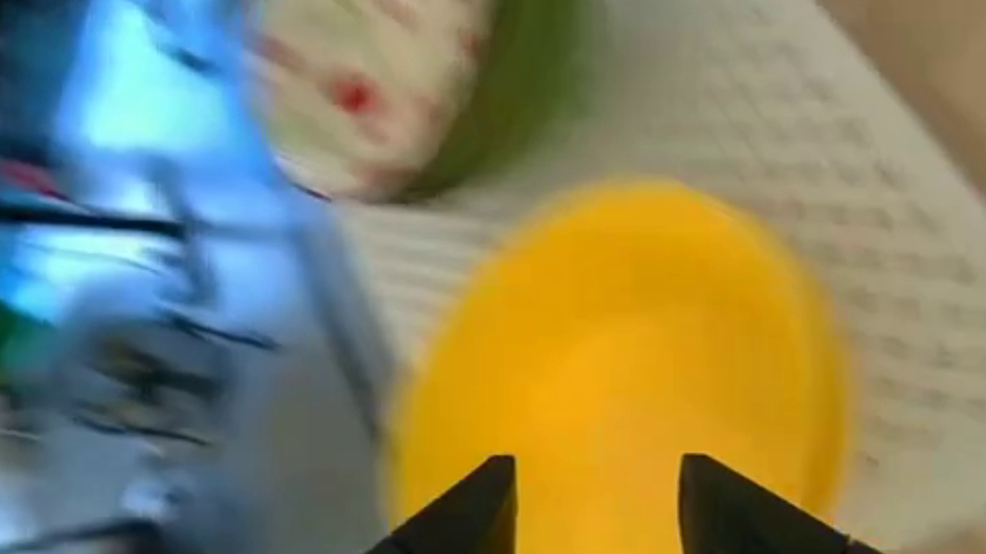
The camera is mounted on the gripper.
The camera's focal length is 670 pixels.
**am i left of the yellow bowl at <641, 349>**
Yes.

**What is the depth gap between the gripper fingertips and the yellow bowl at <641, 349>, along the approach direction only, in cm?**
About 9.7 centimetres.

